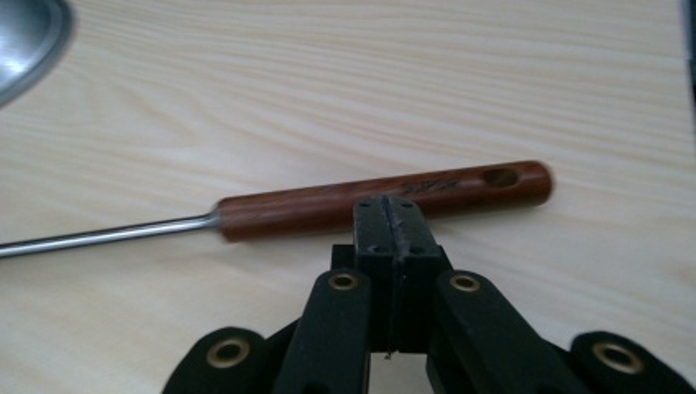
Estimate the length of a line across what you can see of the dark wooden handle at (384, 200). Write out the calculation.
Real size: about 12.6 cm
Opposite edges: (220, 221), (549, 180)
Size in pixels = sqrt((549 - 220)^2 + (221 - 180)^2) = 332 px
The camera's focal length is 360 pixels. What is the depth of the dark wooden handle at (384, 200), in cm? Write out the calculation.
Depth = focal length * real size / size in pixels = 360 * 12.6 / 332 = 13.7 cm
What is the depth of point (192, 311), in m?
0.13
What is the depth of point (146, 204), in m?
0.16
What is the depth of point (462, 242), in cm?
13.9
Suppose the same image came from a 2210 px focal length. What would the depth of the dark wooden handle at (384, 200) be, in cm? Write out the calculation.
Depth = focal length * real size / size in pixels = 2210 * 12.6 / 332 = 83.9 cm
